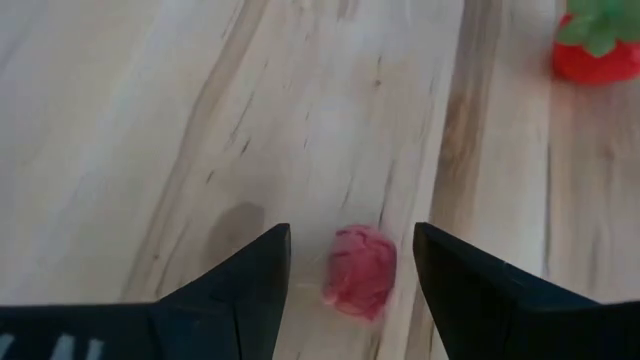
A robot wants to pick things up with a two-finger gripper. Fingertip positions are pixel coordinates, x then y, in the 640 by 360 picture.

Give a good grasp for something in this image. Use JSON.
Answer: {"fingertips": [[296, 244], [417, 299]]}

